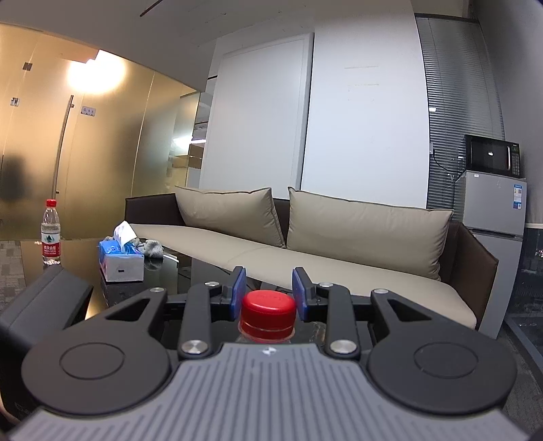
Locate the cap and estimate the distance from the camera (m). Don't guess: give 'n/a' if it isn't shown. x=267, y=305, 0.12 m
Please verify whether the lens is less than 0.3 m from the tissue box. Don't guess: give 'n/a' if it isn't shown. No.
how far away is the beige sofa at x=339, y=244 from the point at x=118, y=212
Use m. Leave out the unit. Don't guess: give 'n/a' if it isn't shown. 2.88
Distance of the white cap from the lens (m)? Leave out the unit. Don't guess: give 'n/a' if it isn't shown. n/a
